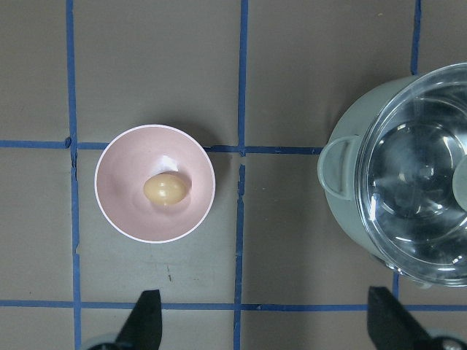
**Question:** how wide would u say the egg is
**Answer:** About 58 mm across.

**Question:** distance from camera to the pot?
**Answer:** Looks like 377 mm.

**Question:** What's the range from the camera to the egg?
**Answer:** Somewhere near 448 mm.

